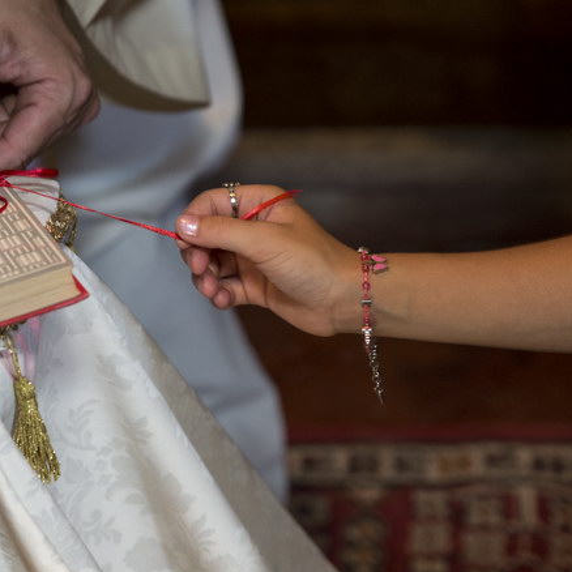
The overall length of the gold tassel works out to seventy-eight millimetres.
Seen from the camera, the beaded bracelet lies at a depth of one thousand one hundred four millimetres.
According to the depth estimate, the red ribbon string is one thousand one hundred twenty-three millimetres from the camera.
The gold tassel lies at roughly one thousand thirteen millimetres from the camera.
